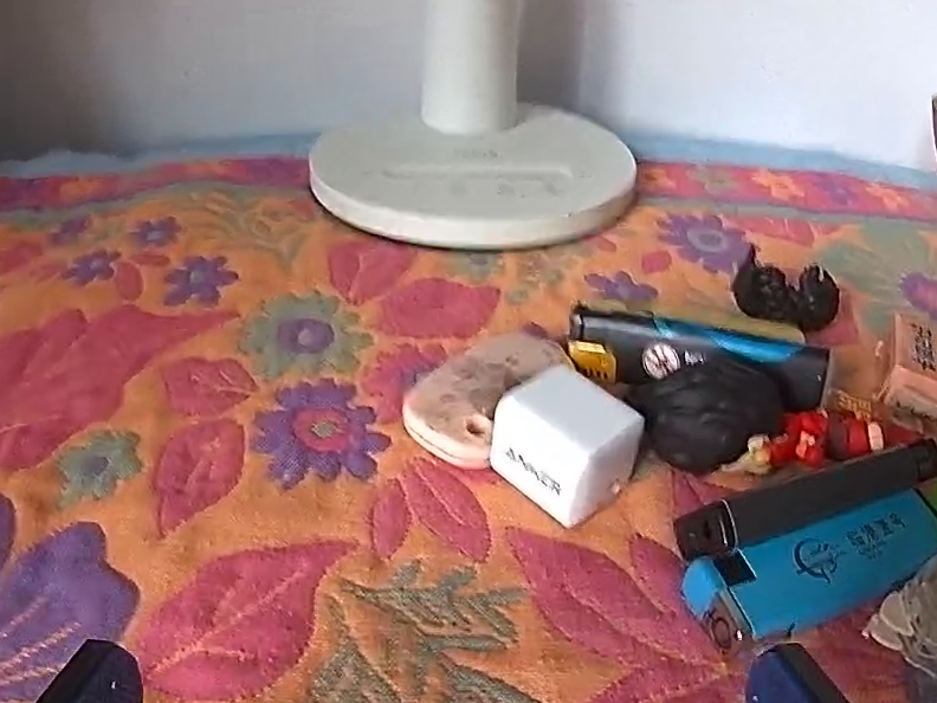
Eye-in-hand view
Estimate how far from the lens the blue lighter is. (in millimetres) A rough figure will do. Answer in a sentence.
The camera is 153 mm from the blue lighter.
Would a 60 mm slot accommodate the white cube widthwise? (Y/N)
Y
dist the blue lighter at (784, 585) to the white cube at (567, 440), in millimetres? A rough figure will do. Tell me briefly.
~62 mm
